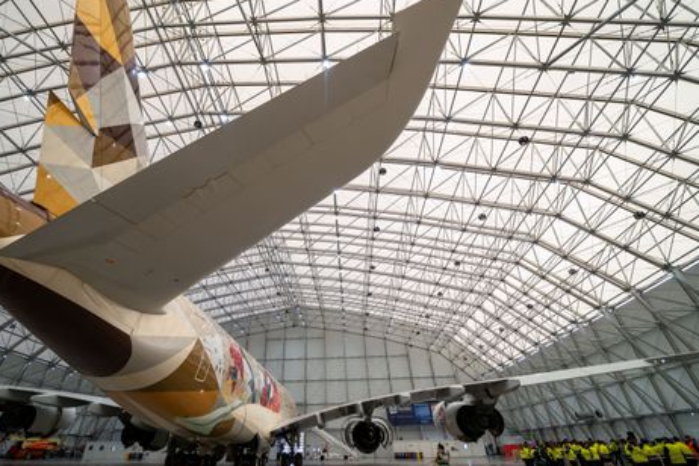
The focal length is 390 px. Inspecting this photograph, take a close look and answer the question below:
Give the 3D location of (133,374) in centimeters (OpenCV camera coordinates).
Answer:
(-383, 250, 675)

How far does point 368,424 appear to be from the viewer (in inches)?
634

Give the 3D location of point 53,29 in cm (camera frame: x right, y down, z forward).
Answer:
(-1201, -825, 1481)

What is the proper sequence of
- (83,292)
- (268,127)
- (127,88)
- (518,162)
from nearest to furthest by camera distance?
(268,127)
(83,292)
(127,88)
(518,162)

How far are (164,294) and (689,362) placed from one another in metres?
30.8

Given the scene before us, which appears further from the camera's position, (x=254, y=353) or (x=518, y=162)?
(x=254, y=353)

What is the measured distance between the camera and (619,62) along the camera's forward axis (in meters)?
16.5

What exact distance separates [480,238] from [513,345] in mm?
14762

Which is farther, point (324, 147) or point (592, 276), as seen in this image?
point (592, 276)

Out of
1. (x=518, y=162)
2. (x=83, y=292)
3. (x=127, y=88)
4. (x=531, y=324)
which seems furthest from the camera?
(x=531, y=324)

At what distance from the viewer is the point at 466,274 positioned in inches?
1288

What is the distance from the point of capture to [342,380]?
145ft

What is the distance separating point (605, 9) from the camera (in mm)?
15391

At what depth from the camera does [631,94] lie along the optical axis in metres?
18.1

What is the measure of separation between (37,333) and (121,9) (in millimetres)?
5078

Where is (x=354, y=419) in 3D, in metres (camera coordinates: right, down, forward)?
(0.13, 7.87, 16.99)

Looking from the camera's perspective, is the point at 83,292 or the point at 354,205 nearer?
the point at 83,292

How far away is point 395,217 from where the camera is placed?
1086 inches

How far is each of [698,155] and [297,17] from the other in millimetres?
18769

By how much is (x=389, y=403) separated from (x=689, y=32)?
17.7 metres

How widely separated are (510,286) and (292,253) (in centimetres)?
1768

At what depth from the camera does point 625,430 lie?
1249 inches

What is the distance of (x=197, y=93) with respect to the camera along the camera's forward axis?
1910 centimetres
